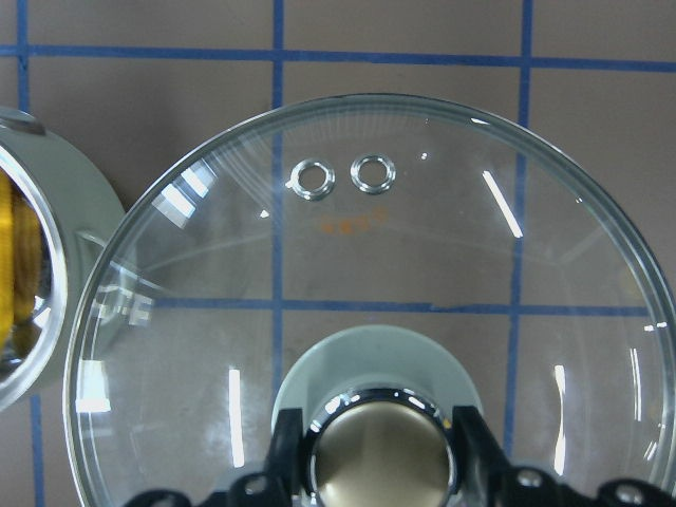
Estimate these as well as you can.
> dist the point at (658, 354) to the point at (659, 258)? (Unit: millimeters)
342mm
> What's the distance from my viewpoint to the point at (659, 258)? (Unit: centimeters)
48.9cm
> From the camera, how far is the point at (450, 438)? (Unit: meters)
0.134m
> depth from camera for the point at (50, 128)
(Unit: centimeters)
46.5cm
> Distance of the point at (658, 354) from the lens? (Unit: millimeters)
203mm
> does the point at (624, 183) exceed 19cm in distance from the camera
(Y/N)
Y
